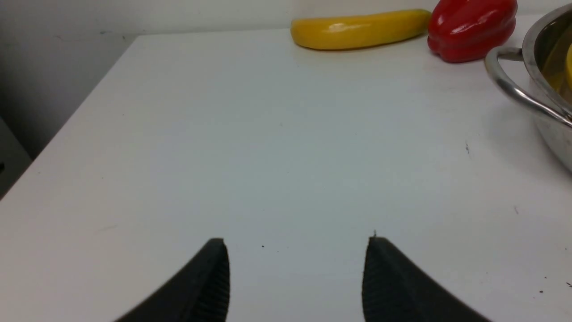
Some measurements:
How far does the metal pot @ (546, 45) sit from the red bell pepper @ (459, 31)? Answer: 9.2 cm
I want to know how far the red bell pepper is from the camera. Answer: 41.3 cm
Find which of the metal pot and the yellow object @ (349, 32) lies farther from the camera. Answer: The yellow object
